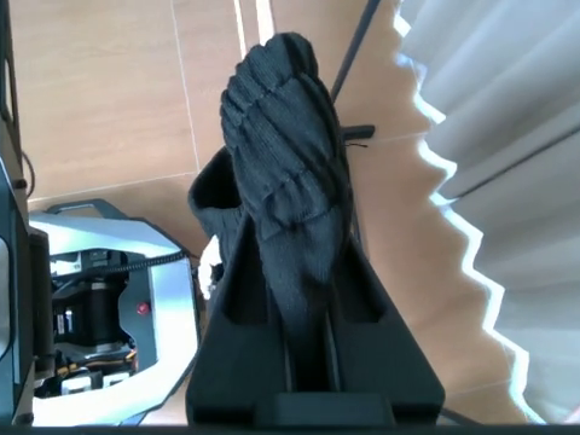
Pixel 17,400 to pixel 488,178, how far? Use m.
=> 1.266 meters
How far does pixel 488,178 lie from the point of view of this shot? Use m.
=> 1.225 meters
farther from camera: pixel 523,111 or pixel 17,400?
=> pixel 523,111
